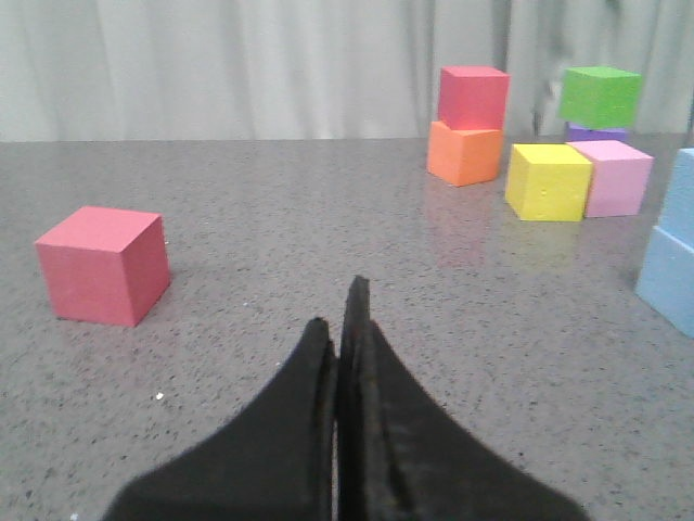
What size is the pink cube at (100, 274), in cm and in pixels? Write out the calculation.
Real span: about 8.1 cm
Endpoints: (95, 322), (108, 209)
Span in the image = sqrt((108 - 95)^2 + (322 - 209)^2) = 114 px
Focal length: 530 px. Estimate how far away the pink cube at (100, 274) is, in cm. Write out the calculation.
Distance from the camera = focal length * real span / span in the image = 530 * 8.1 / 114 = 37.7 cm
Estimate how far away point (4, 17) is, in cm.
66.4
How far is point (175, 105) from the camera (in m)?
0.73
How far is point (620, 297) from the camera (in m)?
0.42
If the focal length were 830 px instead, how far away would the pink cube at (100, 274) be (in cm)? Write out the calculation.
Distance from the camera = focal length * real span / span in the image = 830 * 8.1 / 114 = 59.0 cm
